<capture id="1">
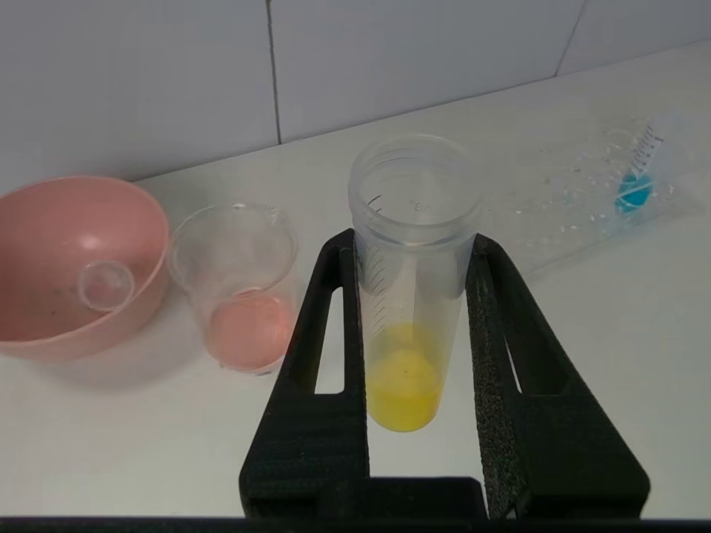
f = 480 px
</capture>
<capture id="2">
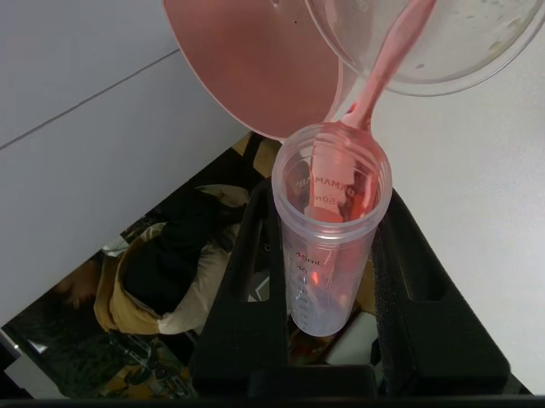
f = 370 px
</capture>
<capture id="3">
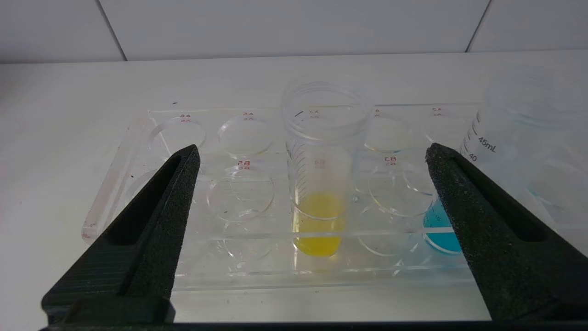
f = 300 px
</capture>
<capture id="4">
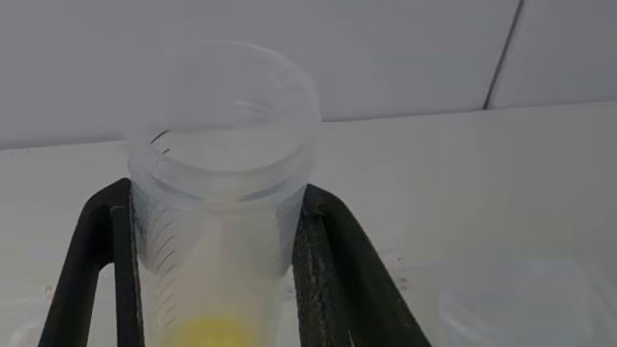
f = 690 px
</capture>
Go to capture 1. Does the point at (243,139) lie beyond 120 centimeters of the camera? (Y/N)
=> N
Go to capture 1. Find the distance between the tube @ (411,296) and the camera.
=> 11.6 centimeters
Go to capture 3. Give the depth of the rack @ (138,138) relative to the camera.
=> 26.4 centimeters
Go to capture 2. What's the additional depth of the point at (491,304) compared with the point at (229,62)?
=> 5.1 centimeters
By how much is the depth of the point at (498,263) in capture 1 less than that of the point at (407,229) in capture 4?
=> 25.3 centimeters
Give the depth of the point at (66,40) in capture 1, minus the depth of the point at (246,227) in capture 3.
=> 15.6 centimeters
